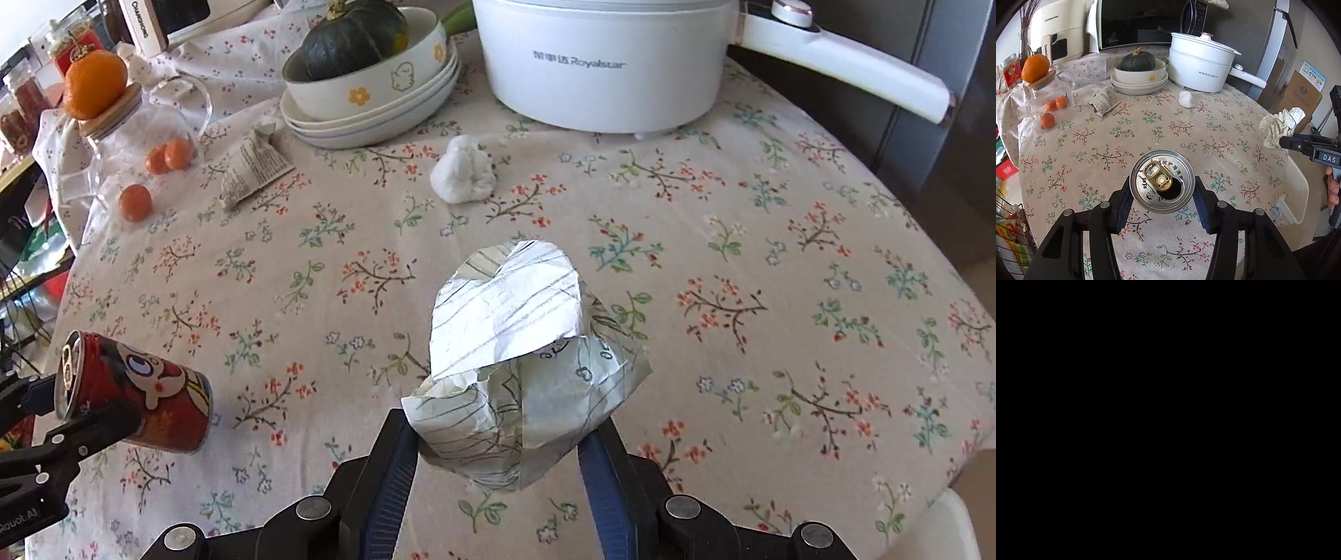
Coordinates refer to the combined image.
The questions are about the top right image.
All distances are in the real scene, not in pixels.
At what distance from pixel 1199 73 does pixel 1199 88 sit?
0.186 feet

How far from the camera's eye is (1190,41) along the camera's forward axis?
0.277m

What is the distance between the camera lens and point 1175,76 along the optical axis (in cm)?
38.7

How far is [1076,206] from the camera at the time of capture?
0.151m

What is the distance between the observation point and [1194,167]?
22.6 centimetres

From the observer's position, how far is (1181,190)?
92 millimetres

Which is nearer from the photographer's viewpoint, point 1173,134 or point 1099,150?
point 1099,150

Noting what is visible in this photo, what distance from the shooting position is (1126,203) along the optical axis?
8.4cm

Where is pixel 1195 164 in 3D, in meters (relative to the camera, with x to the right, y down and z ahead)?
(0.055, 0.034, 0.230)

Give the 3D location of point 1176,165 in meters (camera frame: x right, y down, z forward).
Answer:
(0.009, 0.016, 0.103)

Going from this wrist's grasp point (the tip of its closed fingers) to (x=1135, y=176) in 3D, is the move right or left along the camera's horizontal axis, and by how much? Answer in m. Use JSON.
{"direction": "left", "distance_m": 0.022}

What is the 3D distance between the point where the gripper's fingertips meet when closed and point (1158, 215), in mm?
74

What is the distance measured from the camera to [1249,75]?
0.394 metres

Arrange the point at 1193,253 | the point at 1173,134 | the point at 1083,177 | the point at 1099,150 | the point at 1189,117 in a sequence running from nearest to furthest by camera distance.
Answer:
the point at 1193,253, the point at 1083,177, the point at 1099,150, the point at 1173,134, the point at 1189,117

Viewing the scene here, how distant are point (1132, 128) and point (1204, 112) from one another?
0.195 metres

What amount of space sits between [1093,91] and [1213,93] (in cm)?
39.7

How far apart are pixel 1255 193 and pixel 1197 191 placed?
0.631 feet

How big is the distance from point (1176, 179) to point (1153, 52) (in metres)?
0.537

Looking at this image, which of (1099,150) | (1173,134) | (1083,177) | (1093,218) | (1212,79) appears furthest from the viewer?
(1212,79)

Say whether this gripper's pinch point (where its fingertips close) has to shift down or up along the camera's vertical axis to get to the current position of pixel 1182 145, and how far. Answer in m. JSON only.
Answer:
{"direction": "up", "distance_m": 0.034}

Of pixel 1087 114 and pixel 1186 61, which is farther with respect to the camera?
pixel 1186 61

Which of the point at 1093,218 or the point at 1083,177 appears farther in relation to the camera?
the point at 1083,177

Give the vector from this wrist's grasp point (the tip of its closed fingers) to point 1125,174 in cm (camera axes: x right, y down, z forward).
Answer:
(-6.2, 1.1, 7.1)

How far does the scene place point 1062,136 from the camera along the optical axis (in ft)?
0.740

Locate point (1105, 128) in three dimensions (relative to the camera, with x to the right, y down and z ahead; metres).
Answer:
(-0.123, -0.034, 0.256)

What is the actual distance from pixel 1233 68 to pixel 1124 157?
478 mm

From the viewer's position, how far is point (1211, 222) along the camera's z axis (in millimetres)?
62
